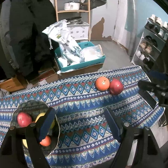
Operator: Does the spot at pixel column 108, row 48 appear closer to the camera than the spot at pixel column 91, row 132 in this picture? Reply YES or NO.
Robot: NO
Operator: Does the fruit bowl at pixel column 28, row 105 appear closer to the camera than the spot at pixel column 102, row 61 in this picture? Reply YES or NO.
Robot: YES
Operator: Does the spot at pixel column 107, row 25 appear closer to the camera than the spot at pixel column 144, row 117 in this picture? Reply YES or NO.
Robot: NO
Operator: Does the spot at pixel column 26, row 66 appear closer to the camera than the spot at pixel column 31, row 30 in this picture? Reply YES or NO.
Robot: NO
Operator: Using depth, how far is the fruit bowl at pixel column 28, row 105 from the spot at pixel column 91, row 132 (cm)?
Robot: 28.3 centimetres
